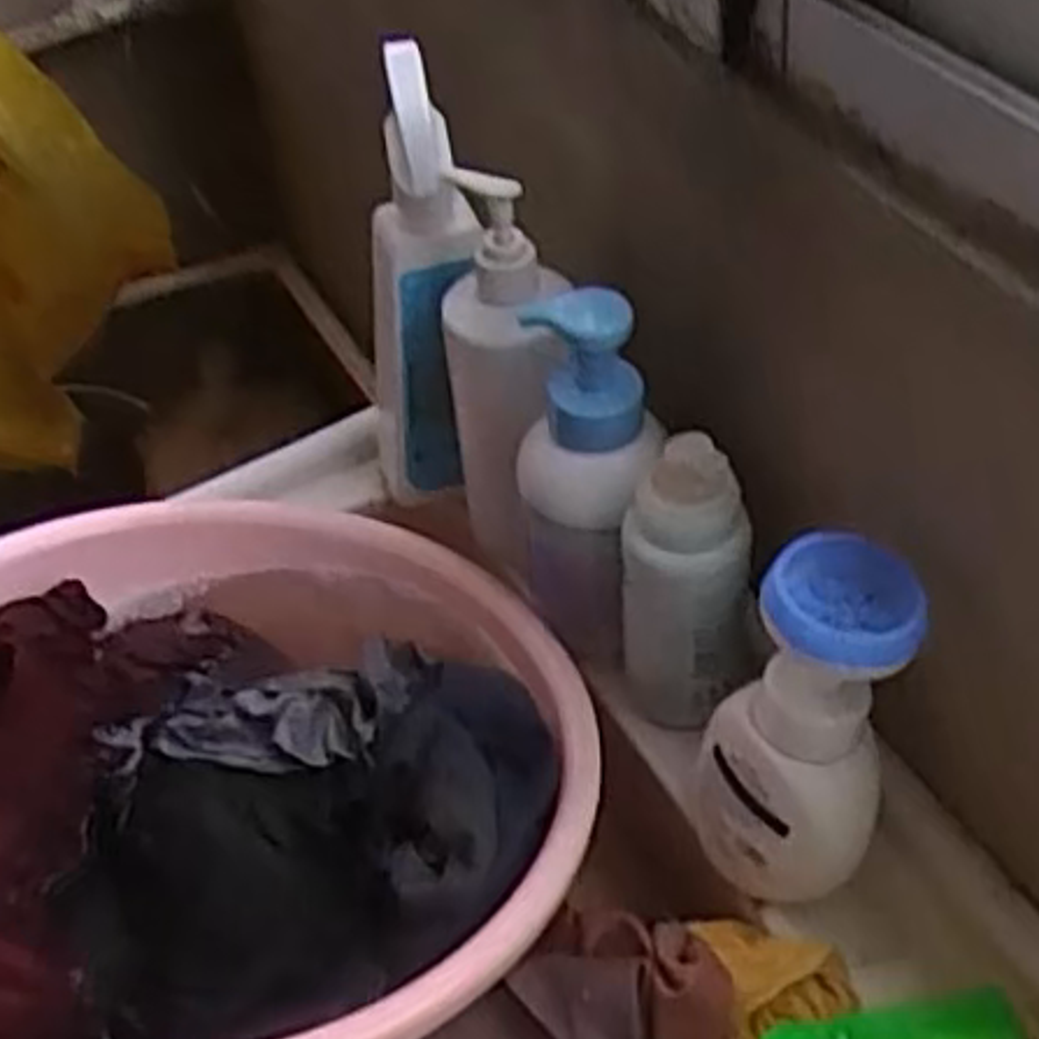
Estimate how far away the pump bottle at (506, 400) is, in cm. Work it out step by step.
Endpoints: (517, 181), (493, 569)
Physical size ≈ 20.4 cm
Size in the image = √((517 − 493)² + (569 − 181)²) = 389 px
Focal length ≈ 1360 px
Depth = focal length × physical size ÷ size in the image = 1360 × 20.4 ÷ 389 = 71.3 cm
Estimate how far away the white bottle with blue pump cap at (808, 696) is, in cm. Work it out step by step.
Endpoints: (853, 534), (757, 900)
Physical size ≈ 15.9 cm
Size in the image = √((853 − 757)² + (900 − 534)²) = 378 px
Depth = focal length × physical size ÷ size in the image = 1360 × 15.9 ÷ 378 = 57.2 cm
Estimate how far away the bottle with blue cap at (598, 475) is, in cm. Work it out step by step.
Endpoints: (603, 286), (586, 662)
Physical size ≈ 18.5 cm
Size in the image = √((603 − 586)² + (662 − 286)²) = 376 px
Depth = focal length × physical size ÷ size in the image = 1360 × 18.5 ÷ 376 = 66.9 cm
